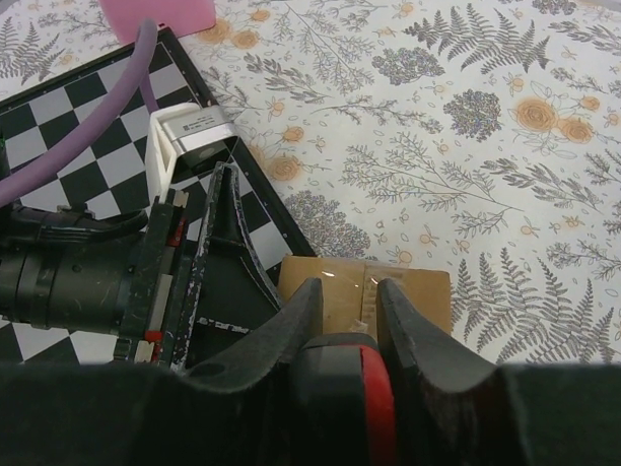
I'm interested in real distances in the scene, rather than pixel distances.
Straight-line distance, pixel <20, 220> to pixel <218, 274>: 93mm.
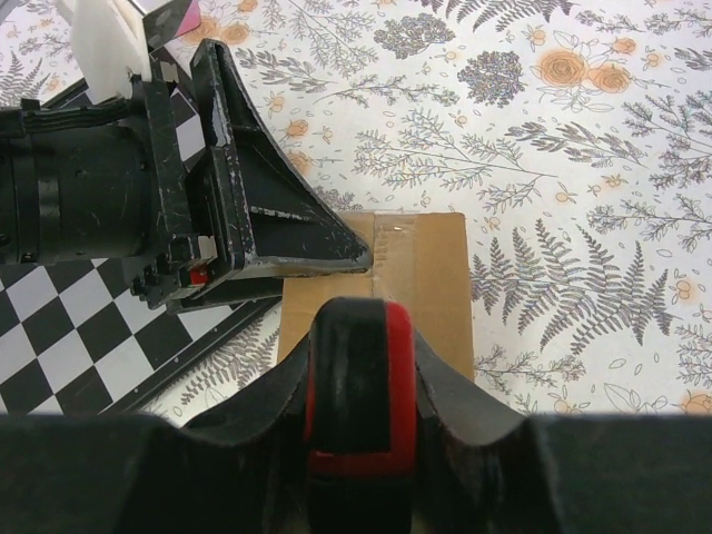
Straight-line distance, pixel <513, 290> to pixel <329, 251>: 180mm.
